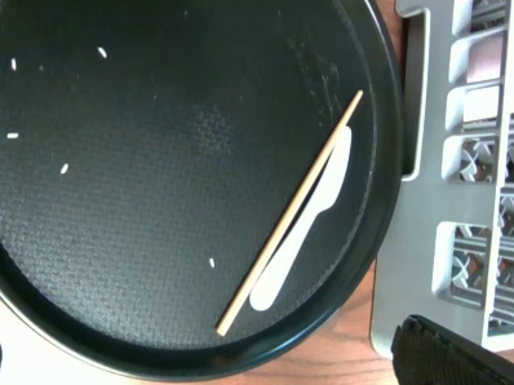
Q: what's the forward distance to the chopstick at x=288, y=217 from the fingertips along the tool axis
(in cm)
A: 22.8 cm
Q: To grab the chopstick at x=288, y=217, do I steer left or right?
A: Right
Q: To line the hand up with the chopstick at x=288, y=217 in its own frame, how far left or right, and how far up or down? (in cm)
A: Right 7.4 cm; down 9.7 cm
